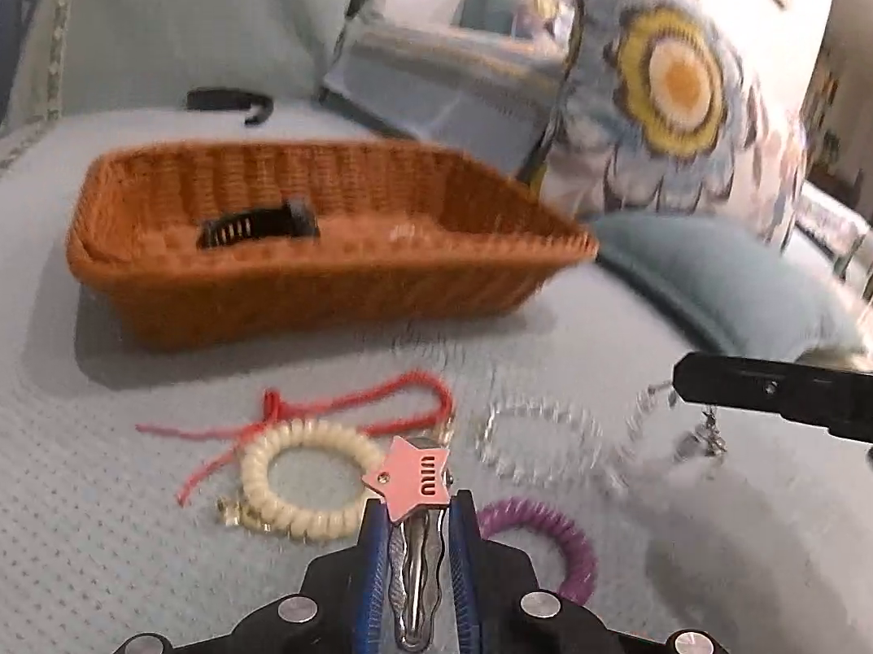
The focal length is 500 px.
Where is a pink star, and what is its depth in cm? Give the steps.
Location: (414, 486)
Opposite edges: (370, 489), (445, 463)
Apparent size = sqrt((445 - 370)^2 + (489 - 463)^2) = 79 px
Actual size: about 2.0 cm
Distance = focal length * actual size / apparent size = 500 * 2.0 / 79 = 12.7 cm
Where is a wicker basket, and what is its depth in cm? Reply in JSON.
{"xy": [325, 241], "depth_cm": 20.2}
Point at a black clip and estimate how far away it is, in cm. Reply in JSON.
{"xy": [259, 227], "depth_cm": 25.2}
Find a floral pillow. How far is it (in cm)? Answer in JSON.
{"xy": [666, 87], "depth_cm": 41.3}
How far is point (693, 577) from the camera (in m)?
0.183
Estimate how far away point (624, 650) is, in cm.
6.7
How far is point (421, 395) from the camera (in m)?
0.233
